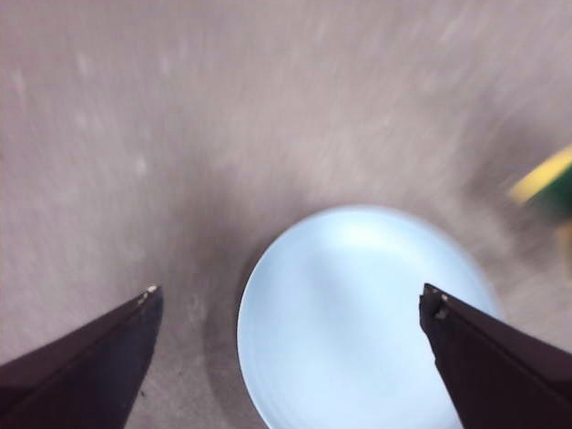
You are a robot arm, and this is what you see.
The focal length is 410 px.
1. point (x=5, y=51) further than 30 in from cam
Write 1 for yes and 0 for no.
0
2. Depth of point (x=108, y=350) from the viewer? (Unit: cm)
The camera is 9.7 cm from point (x=108, y=350).
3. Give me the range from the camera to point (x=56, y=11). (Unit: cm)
It's about 51.3 cm away.
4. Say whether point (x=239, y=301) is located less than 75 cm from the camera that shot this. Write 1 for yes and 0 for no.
1
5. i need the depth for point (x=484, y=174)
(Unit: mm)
Maybe 434 mm.
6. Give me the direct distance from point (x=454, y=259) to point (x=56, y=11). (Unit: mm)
Approximately 539 mm.
